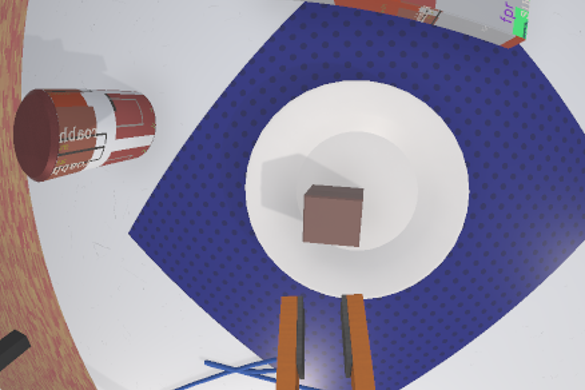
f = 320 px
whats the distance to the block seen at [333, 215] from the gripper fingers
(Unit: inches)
4.6

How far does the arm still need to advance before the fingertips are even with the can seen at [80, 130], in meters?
0.108

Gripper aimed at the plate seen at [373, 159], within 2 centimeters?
nope

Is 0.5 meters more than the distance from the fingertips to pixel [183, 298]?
yep

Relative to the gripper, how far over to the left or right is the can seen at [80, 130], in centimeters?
left 16.3

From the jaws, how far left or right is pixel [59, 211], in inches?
left 13.1

